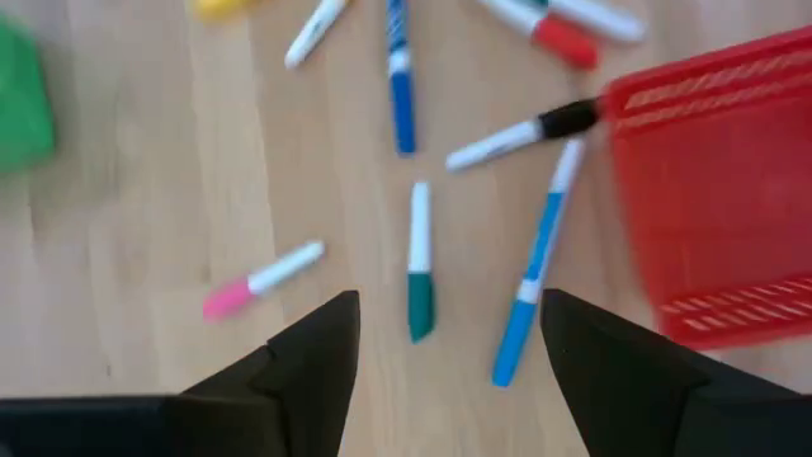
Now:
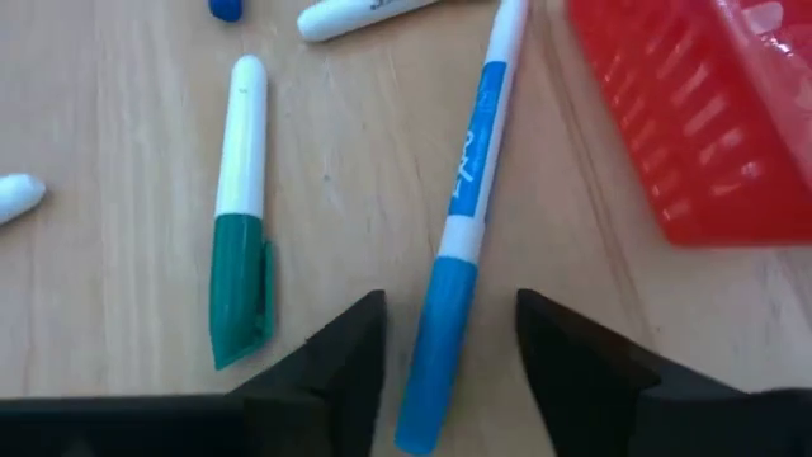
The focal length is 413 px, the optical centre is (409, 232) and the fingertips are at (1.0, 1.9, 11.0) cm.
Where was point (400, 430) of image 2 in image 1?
[494, 375]
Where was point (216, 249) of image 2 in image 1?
[409, 289]
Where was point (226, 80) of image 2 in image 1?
[408, 193]
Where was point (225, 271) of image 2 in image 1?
[415, 300]
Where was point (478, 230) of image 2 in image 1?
[538, 287]
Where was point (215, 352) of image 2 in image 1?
[412, 337]
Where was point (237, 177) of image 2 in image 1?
[419, 253]
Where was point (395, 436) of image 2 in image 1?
[491, 378]
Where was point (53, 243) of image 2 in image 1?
[330, 274]
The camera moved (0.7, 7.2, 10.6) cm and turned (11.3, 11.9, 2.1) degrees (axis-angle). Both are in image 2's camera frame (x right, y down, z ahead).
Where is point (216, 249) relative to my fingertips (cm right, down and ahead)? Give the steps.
Same point in image 1: (409, 289)
Lens distortion: small
Corrected for the turn = (409, 289) rotated by (-11.3, -11.9, -2.1) degrees = (323, 380)
Parallax in y = 380 - 249 = 131 px
Pixels from centre = 380 - 232 = 148 px
Depth = (focal length * move down - pixels from centre * move ahead) / parallax = (413 * 7.2 - 148 * 10.6) / 131 = (2973.6 - 1568.8) / 131 = 1404.8 / 131 = 10.7 cm
Right of the camera = (x - centre x) * depth / focal length = (216 - 409) * 10.7 / 413 = -5.0 cm
Down from the camera = (y - centre y) * depth / focal length = (249 - 232) * 10.7 / 413 = 0.4 cm
From the fingertips = (right, down, depth) - fingertips = (-5.0, 0.4, 10.7) - (1.0, 1.9, 11.0) = (-6.0, -1.5, -0.3) cm
Would closing now pinch that exact spot? no
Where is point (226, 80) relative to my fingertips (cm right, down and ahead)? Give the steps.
Same point in image 1: (408, 193)
Lens distortion: small
Corrected for the turn = (408, 193) rotated by (-11.3, -11.9, -2.1) degrees = (321, 277)
Parallax in y = 277 - 80 = 197 px
Pixels from centre = 277 - 232 = 45 px
Depth = (focal length * move down - pixels from centre * move ahead) / parallax = (413 * 7.2 - 45 * 10.6) / 197 = (2973.6 - 477) / 197 = 2496.6 / 197 = 12.7 cm
Right of the camera = (x - centre x) * depth / focal length = (226 - 409) * 12.7 / 413 = -5.6 cm
Down from the camera = (y - centre y) * depth / focal length = (80 - 232) * 12.7 / 413 = -4.7 cm
From the fingertips = (right, down, depth) - fingertips = (-5.6, -4.7, 12.7) - (1.0, 1.9, 11.0) = (-6.6, -6.6, 1.7) cm
Would closing now pinch that exact spot? no
